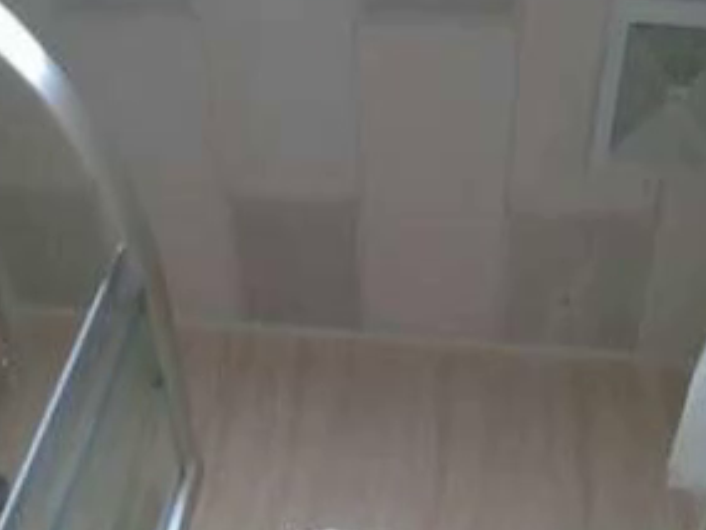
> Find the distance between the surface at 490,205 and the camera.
Approximately 1.677 m.
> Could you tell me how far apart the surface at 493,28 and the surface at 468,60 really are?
The distance is about 0.062 m.
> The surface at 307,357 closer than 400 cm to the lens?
Yes
